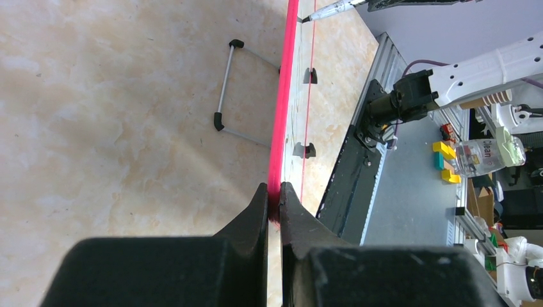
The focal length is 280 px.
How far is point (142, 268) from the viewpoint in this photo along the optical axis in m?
0.032

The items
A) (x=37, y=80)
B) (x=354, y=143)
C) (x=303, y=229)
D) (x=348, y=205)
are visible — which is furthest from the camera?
(x=354, y=143)

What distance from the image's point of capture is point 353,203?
0.539m

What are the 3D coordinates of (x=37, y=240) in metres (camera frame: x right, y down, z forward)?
(-0.215, 0.078, 0.246)

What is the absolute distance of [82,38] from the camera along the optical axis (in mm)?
302

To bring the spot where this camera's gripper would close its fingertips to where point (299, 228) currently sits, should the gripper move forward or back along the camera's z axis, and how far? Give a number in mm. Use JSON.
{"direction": "back", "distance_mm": 65}

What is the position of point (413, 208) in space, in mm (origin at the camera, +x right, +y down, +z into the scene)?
(347, 138, 693)

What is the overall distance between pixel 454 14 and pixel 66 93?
0.854 m

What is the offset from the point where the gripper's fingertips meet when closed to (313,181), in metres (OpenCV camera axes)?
(0.066, 0.030, 0.340)

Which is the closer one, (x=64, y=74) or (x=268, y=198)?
(x=268, y=198)

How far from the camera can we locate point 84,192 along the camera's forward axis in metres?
0.275

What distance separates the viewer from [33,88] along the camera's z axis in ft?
0.873

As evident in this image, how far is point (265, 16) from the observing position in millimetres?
495

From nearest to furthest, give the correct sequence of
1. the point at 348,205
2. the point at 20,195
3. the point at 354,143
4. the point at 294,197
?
the point at 294,197
the point at 20,195
the point at 348,205
the point at 354,143

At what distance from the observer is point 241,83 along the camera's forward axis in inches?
16.92

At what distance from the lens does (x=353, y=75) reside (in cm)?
64.8

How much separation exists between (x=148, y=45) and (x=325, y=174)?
0.350m

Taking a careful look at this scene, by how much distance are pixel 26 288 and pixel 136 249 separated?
301 mm

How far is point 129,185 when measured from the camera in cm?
30.2

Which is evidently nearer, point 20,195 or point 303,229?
point 303,229

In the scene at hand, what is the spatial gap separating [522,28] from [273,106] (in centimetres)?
68.8

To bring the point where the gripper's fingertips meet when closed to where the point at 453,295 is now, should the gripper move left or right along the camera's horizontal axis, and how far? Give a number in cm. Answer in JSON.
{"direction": "right", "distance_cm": 1.9}

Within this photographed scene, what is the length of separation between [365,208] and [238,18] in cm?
42.9

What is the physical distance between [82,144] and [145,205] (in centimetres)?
9.0

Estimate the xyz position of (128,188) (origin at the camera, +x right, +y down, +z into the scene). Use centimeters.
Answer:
(-16.2, 3.8, 30.1)

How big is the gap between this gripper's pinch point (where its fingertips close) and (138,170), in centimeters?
22.5
